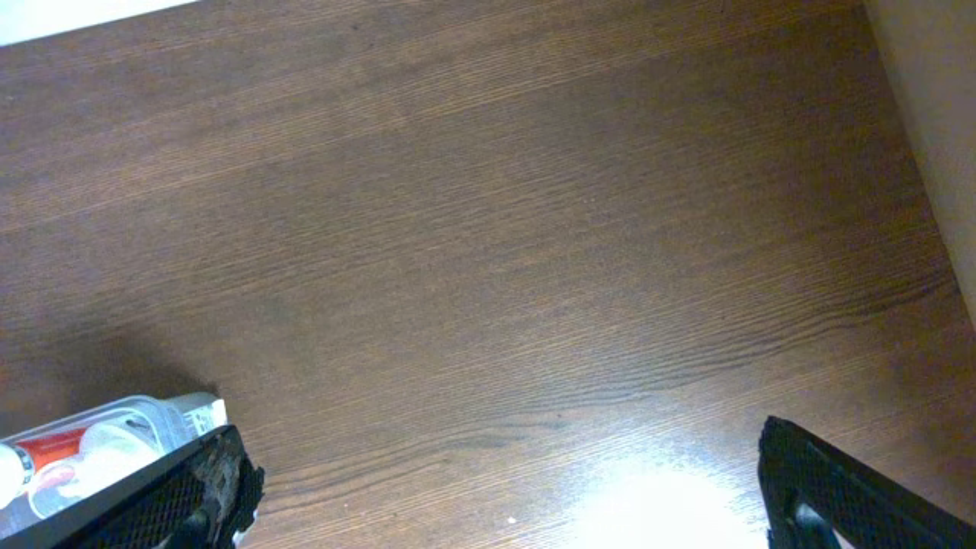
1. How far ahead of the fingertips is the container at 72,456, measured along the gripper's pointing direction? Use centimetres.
12.9 cm
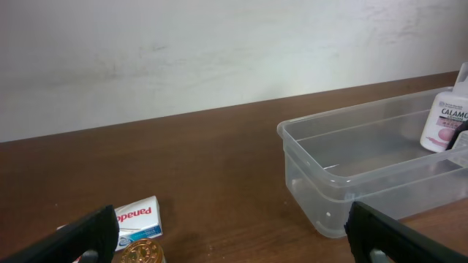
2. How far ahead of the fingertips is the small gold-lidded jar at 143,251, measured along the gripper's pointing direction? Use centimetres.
7.8 cm
